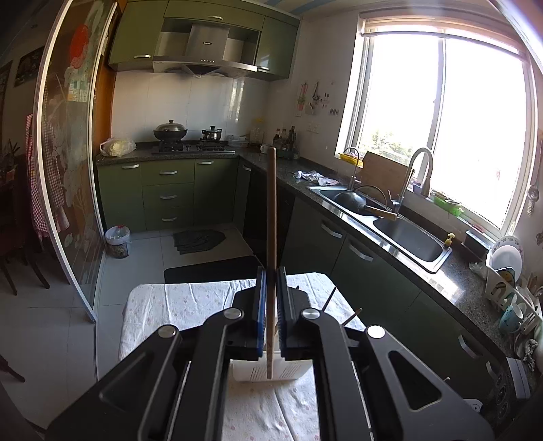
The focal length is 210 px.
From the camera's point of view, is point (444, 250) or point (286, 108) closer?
point (444, 250)

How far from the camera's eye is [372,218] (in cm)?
91.5

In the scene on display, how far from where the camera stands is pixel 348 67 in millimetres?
1233

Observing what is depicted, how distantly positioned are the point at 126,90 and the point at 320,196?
81.40 inches

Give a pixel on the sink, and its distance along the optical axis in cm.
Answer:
(404, 237), 96.7 cm

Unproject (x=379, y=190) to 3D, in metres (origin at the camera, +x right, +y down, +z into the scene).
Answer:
(0.671, -0.195, 1.144)

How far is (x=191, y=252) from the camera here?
1706 millimetres

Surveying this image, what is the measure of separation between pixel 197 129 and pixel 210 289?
1.964 meters

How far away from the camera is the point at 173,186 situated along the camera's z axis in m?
1.637

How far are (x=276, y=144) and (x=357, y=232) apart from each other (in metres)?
1.374

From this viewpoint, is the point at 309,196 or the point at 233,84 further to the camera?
the point at 233,84

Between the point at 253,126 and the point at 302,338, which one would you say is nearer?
the point at 302,338

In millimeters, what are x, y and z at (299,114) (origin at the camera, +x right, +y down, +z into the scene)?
(290, -1040, 1813)

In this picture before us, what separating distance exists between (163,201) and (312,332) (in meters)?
1.860

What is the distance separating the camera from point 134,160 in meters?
1.355

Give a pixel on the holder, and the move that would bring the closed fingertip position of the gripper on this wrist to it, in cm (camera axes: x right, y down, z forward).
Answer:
(258,371), offset (-1.8, 21.1, 14.9)

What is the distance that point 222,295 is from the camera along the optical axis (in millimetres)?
506

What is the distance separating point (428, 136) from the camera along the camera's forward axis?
95.8 cm

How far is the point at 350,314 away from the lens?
1.638 ft
